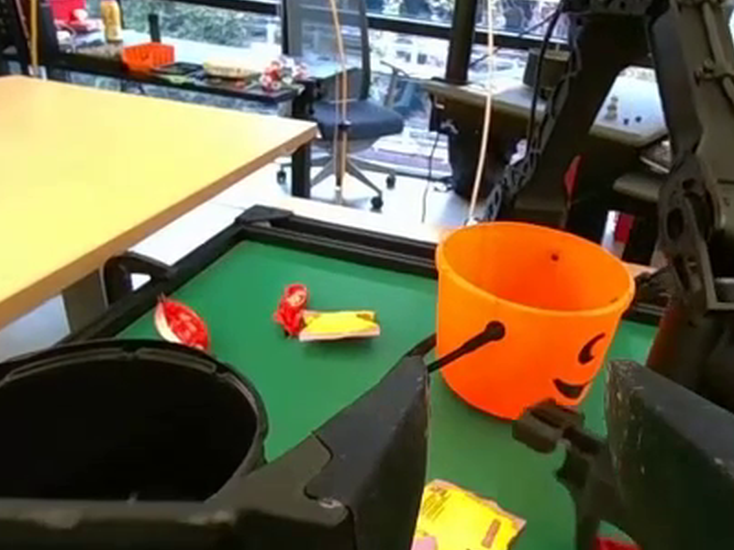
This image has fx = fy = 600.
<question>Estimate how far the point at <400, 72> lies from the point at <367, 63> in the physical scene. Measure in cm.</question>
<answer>27</answer>
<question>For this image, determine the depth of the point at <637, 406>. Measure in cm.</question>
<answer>8</answer>
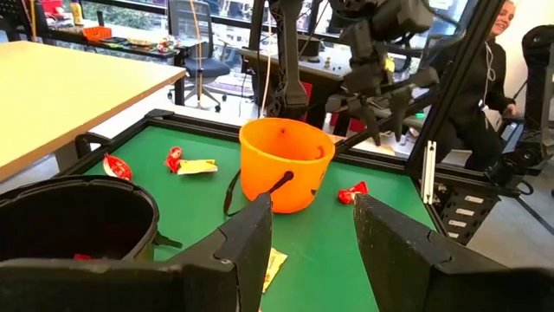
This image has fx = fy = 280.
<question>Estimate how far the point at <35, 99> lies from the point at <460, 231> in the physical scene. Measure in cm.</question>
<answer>122</answer>
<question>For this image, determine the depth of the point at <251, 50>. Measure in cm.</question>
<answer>115</answer>
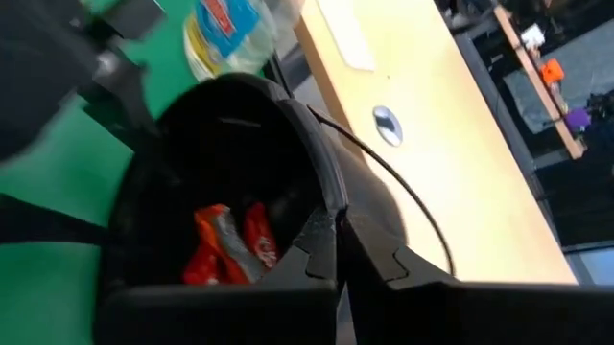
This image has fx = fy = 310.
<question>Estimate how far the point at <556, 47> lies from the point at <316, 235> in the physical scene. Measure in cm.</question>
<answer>435</answer>
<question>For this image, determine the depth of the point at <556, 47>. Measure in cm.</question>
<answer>327</answer>
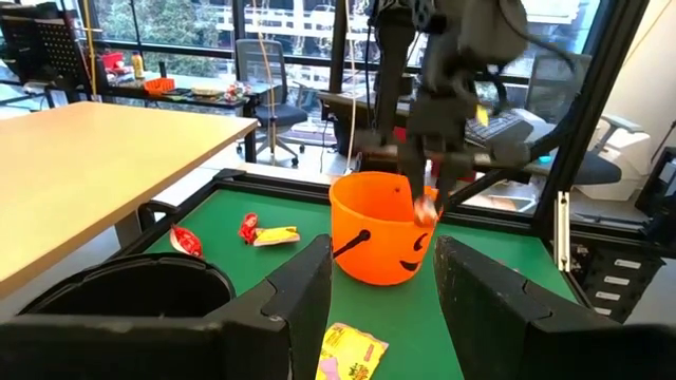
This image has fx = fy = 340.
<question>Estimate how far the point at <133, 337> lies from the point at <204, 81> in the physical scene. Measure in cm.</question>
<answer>246</answer>
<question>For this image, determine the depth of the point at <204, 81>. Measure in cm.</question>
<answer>222</answer>
